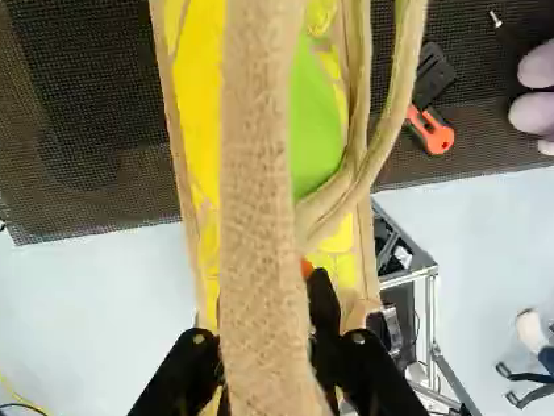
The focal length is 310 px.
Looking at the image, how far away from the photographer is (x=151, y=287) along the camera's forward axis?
4.273ft

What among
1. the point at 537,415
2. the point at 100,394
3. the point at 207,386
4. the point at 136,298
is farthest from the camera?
the point at 537,415

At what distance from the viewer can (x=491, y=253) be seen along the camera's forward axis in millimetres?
1452

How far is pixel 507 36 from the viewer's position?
1.314 ft

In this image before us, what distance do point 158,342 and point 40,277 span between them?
0.567 meters

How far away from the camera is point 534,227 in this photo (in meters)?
1.414

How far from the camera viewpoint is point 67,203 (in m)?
0.416

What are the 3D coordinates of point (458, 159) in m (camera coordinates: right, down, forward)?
(0.276, -0.074, 0.477)

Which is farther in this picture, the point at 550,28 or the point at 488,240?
the point at 488,240

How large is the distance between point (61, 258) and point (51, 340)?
17.76 inches

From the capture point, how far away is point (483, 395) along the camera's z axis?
2.011m

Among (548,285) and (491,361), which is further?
(491,361)

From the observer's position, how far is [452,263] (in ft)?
4.757

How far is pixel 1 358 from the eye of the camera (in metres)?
1.373

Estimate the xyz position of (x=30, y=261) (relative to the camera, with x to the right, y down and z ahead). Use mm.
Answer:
(-943, 203, 1180)

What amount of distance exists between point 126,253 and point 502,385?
2362mm

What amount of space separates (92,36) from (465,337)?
2.044 meters

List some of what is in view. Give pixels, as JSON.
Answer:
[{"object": "wide tan handle strap", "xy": [267, 167]}]
